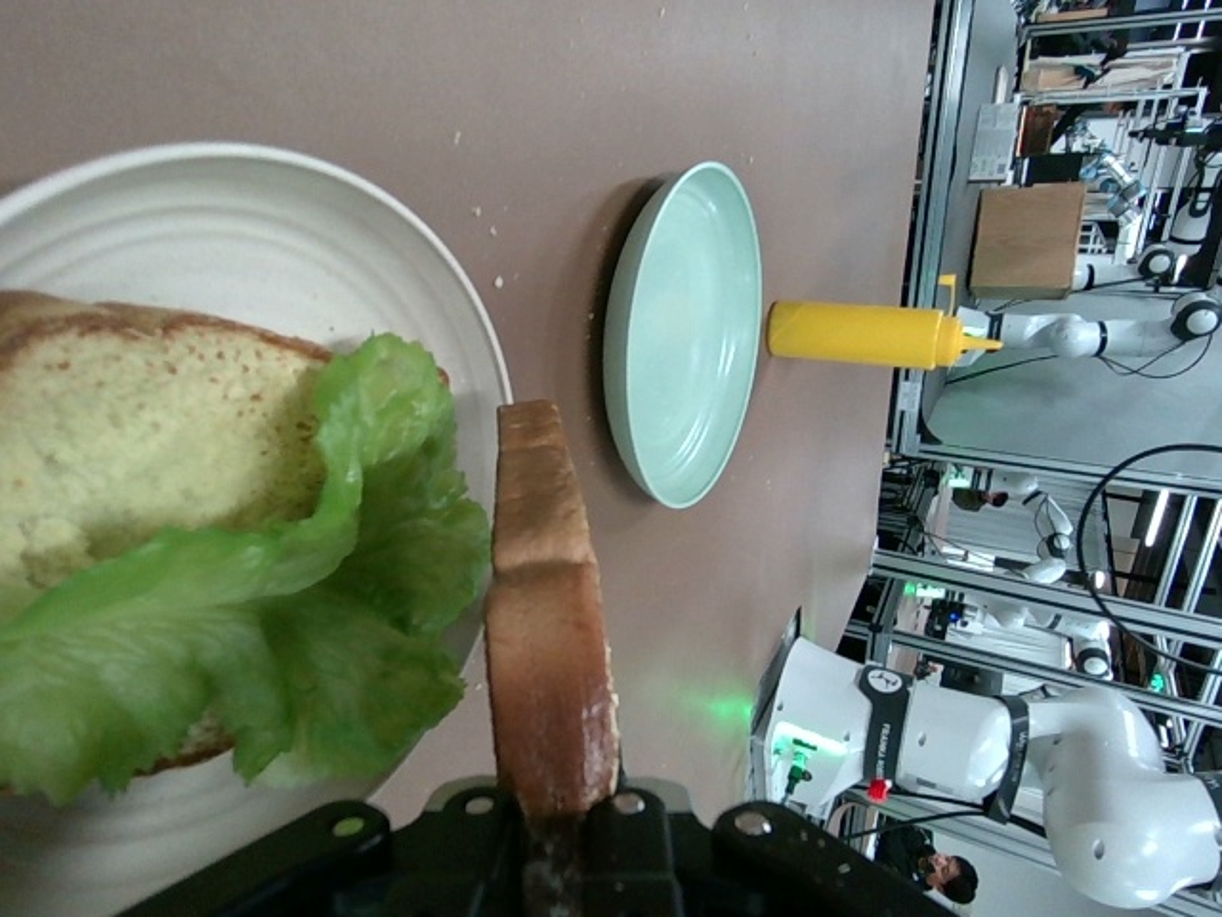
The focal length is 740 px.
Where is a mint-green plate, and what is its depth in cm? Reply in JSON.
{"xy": [684, 310], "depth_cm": 46.2}
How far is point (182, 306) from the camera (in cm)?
18.8
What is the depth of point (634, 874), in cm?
9.4
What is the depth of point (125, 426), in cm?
15.8
